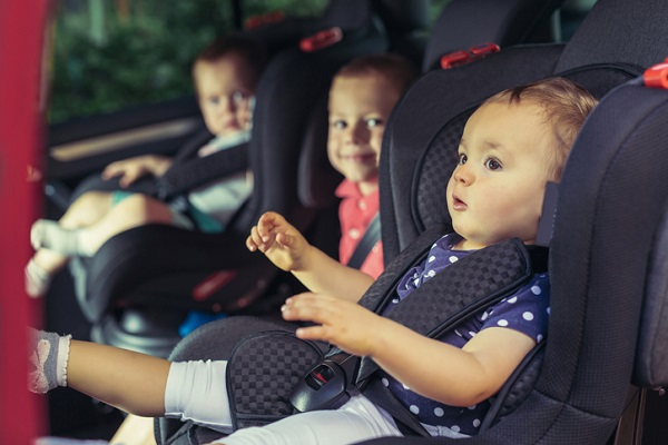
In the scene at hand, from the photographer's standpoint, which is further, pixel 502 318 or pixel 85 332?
pixel 85 332

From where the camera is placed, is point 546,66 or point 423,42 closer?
point 546,66

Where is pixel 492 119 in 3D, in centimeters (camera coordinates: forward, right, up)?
(169, 24, 15)

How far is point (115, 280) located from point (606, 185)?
1.63 m

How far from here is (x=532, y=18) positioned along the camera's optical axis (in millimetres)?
2389

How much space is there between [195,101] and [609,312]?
2.58 meters

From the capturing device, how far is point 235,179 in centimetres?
316

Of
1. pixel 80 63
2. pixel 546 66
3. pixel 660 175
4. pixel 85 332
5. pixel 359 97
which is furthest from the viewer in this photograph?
pixel 80 63

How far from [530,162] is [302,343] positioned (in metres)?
0.46

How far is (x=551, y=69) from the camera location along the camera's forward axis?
2.04 metres

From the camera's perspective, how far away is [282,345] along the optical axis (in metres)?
1.76

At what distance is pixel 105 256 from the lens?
280 cm

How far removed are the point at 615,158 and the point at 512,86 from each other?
65cm

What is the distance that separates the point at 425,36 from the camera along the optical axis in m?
3.06

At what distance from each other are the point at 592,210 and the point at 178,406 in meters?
0.70

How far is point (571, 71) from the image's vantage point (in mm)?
1922

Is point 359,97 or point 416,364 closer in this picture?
point 416,364

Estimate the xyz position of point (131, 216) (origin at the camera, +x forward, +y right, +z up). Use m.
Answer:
(2.99, -0.53, 0.02)

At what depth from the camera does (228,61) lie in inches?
130

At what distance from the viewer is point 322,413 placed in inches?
62.8

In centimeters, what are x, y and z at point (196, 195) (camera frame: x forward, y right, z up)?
(318, -39, 8)

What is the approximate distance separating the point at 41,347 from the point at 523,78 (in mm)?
968

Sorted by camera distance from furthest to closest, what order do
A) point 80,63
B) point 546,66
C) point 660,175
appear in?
point 80,63
point 546,66
point 660,175
